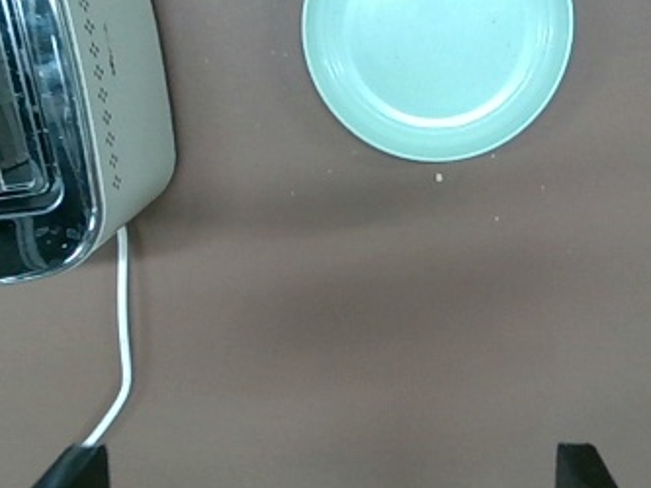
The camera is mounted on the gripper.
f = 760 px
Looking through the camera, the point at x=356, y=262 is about 62.3cm away.
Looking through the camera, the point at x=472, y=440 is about 66.6cm away.
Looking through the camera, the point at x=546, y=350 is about 63.5cm away.
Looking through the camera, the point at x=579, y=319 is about 62.4cm away.
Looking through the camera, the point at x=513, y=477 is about 67.4cm away.
